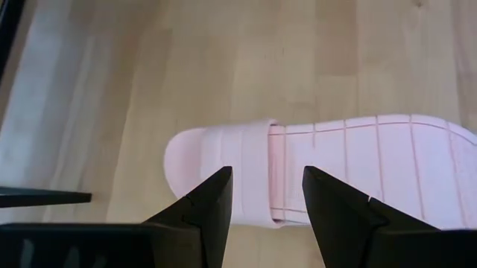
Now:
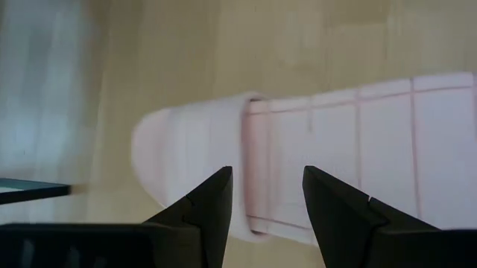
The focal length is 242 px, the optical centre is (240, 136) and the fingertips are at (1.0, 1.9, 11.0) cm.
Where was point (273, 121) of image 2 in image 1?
[287, 140]
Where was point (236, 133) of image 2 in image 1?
[263, 148]
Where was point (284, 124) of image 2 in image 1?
[295, 142]
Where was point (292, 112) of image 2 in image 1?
[301, 134]
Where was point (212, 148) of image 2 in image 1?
[243, 159]
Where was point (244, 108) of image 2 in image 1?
[268, 130]
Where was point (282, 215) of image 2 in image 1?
[296, 206]
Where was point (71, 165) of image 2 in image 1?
[93, 176]
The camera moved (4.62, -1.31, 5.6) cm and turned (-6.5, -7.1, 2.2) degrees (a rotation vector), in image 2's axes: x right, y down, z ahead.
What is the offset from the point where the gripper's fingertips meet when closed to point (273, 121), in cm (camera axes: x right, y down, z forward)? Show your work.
Same point in image 1: (287, 140)
Lens distortion: small
With the camera's turn undone = (287, 140) rotated by (6.5, 7.1, -2.2) degrees = (319, 110)
Disparity in x = 319 − 273 = 46 px
Pixels from centre = 319 − 240 = 79 px
Depth = (focal length × move right − pixels from centre × move ahead) / disparity = (242 × 4.62 − 79 × 5.6) / 46 = (1118.04 − 442.4) / 46 = 675.64 / 46 = 14.7 cm
Right of the camera = (x − centre x) × depth / focal length = (273 − 240) × 14.7 / 242 = 2.0 cm
Down from the camera = (y − centre y) × depth / focal length = (121 − 136) × 14.7 / 242 = -0.9 cm
Offset = (right, down, depth) − fingertips = (2.0, -0.9, 14.7) − (1.0, 1.9, 11.0) = (1.0, -2.8, 3.7) cm
Is that point where the fingertips would close? no
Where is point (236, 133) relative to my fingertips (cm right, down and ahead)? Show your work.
Same point in image 1: (263, 148)
Lens distortion: small
With the camera's turn undone = (263, 148) rotated by (6.5, 7.1, -2.2) degrees = (294, 119)
Disparity in x = 294 − 236 = 58 px
Pixels from centre = 294 − 240 = 54 px
Depth = (focal length × move right − pixels from centre × move ahead) / disparity = (242 × 4.62 − 54 × 5.6) / 58 = (1118.04 − 302.4) / 58 = 815.64 / 58 = 14.1 cm
Right of the camera = (x − centre x) × depth / focal length = (236 − 240) × 14.1 / 242 = -0.2 cm
Down from the camera = (y − centre y) × depth / focal length = (133 − 136) × 14.1 / 242 = -0.2 cm
Offset = (right, down, depth) − fingertips = (-0.2, -0.2, 14.1) − (1.0, 1.9, 11.0) = (-1.2, -2.1, 3.1) cm
Is that point where the fingertips would close? no
